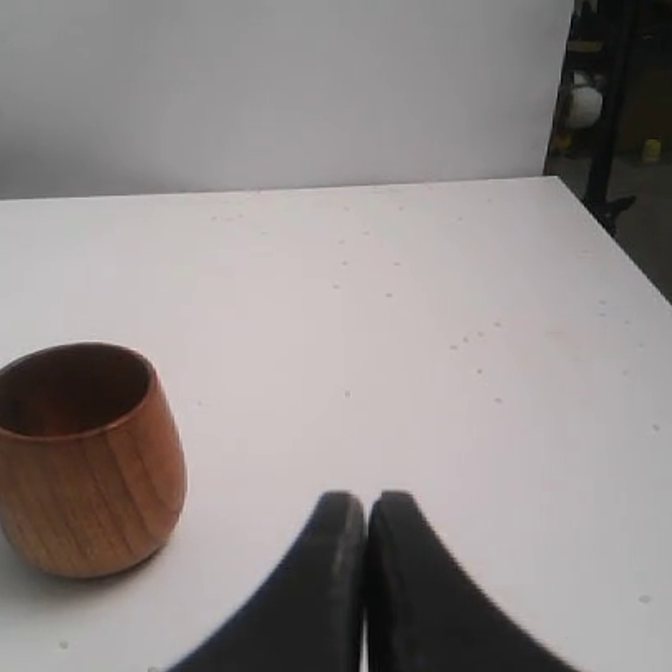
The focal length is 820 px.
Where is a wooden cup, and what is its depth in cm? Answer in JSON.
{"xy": [80, 447], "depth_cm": 29.6}
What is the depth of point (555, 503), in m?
0.377
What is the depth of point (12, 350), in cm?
47.1
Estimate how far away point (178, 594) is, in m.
0.330
